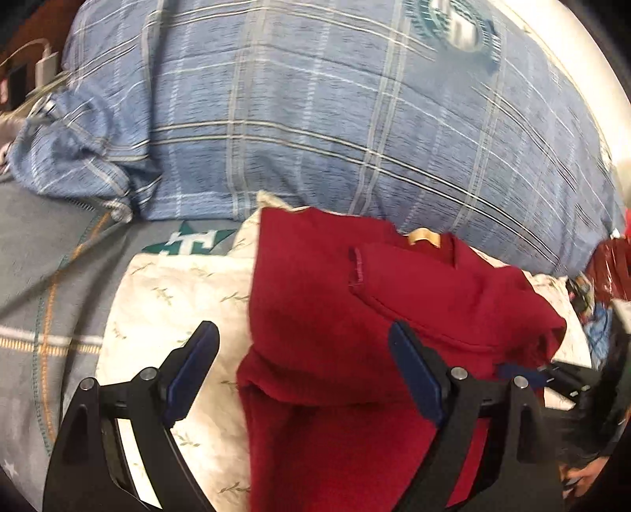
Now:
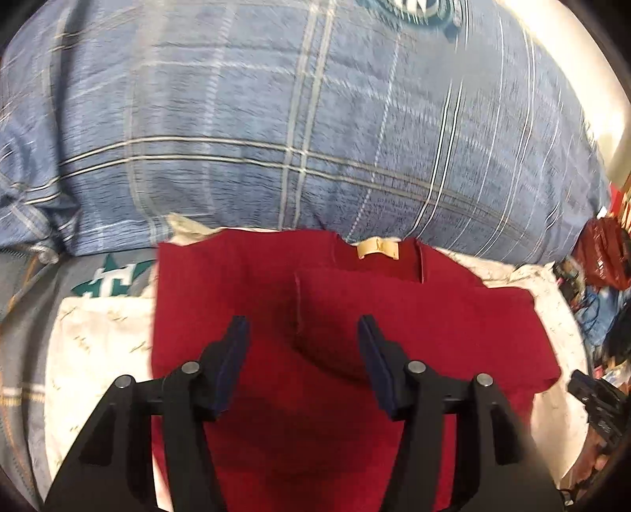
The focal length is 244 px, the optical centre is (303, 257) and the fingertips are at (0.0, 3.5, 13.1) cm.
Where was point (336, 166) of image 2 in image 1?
[401, 168]
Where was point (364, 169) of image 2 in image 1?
[421, 173]
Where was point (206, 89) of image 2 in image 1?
[305, 90]
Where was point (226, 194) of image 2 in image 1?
[312, 180]
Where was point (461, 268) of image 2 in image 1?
[486, 264]
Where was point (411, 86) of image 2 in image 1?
[459, 111]
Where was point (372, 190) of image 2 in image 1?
[426, 191]
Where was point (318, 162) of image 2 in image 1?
[388, 164]
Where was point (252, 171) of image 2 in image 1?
[337, 164]
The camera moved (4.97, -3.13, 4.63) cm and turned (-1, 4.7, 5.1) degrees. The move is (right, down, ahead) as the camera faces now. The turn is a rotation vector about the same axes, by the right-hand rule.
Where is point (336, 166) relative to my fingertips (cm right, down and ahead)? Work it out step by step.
In image 1: (401, 168)
Lens distortion: too large to triangulate
Depth by eye ≈ 20.0 cm
Right of the camera ≈ 2.9 cm
Down from the camera ≈ -8.0 cm
Offset = (right, down, depth) - fingertips = (2.9, -8.0, 20.0) - (0.0, 3.5, 13.1) = (2.9, -11.5, 6.9) cm
Would the fingertips close on that exact spot? no
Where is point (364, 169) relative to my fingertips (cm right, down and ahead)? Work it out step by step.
In image 1: (421, 173)
Lens distortion: too large to triangulate
Depth by eye ≈ 20.5 cm
Right of the camera ≈ 5.5 cm
Down from the camera ≈ -8.0 cm
Offset = (right, down, depth) - fingertips = (5.5, -8.0, 20.5) - (0.0, 3.5, 13.1) = (5.5, -11.5, 7.4) cm
Would the fingertips close on that exact spot? no
